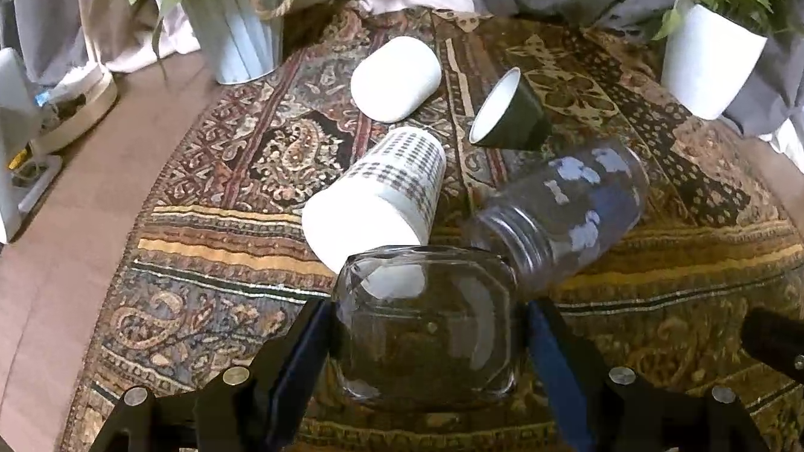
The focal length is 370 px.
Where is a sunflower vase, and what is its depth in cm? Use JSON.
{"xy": [239, 44], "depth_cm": 35.5}
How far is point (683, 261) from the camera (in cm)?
23.8
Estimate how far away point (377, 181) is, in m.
0.188
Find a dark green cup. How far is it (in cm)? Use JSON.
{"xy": [510, 120], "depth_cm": 27.7}
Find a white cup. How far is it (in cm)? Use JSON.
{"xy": [383, 202], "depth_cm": 17.9}
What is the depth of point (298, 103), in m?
0.360
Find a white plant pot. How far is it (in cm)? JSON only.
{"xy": [711, 55], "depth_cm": 32.7}
